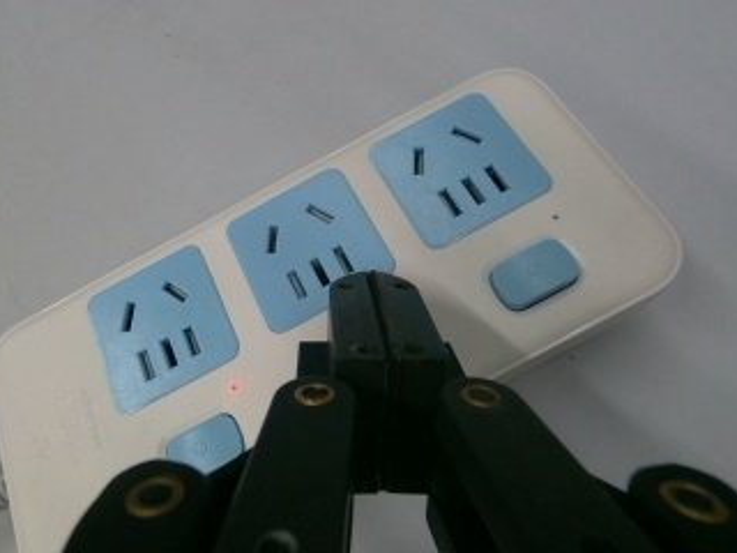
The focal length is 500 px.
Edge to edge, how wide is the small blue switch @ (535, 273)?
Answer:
approx. 1.1cm
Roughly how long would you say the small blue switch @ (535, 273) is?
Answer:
approx. 1.8cm
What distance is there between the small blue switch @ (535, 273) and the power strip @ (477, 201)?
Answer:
approx. 2.2cm
